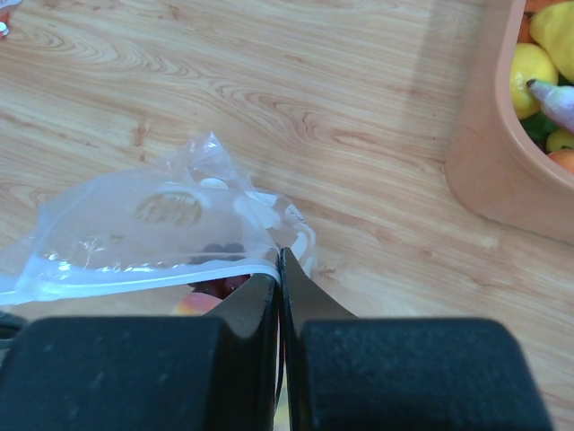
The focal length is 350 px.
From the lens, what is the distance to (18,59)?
0.469m

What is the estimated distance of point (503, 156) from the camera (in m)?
0.249

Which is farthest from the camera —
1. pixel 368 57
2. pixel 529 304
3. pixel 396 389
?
pixel 368 57

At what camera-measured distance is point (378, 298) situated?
1.198 feet

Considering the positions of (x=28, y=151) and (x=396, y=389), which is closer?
(x=396, y=389)

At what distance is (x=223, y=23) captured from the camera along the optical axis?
45.7 cm

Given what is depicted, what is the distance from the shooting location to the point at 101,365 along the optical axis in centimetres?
3.2

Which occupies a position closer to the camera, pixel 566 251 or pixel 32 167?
pixel 566 251

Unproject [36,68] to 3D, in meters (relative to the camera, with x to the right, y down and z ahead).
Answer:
(-0.334, -0.196, 0.464)

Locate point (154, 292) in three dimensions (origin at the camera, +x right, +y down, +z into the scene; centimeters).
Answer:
(-14.4, 8.8, 38.9)

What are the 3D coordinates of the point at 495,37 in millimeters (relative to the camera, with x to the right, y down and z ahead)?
(171, -142, 276)

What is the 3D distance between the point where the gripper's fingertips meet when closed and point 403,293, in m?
0.258

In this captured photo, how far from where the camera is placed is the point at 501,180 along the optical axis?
271 millimetres

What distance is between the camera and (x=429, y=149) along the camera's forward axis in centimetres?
39.7

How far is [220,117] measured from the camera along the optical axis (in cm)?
42.7

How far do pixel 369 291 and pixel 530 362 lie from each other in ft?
0.558

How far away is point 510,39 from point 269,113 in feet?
0.835

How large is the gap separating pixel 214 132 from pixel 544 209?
0.340 metres

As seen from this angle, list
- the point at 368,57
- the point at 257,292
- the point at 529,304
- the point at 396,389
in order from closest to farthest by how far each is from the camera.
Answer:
1. the point at 396,389
2. the point at 257,292
3. the point at 529,304
4. the point at 368,57

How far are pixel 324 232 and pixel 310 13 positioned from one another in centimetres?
28.9

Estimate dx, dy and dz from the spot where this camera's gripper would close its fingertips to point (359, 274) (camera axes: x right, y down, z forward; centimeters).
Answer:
(8.2, 4.4, 22.3)

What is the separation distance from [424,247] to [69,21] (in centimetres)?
55.2

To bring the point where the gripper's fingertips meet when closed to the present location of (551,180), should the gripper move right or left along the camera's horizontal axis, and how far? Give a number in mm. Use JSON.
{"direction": "right", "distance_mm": 172}

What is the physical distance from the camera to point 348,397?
0.030m

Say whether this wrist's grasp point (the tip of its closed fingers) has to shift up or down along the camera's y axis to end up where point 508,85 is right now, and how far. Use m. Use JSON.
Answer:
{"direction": "up", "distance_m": 0.106}

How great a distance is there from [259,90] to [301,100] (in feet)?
0.179
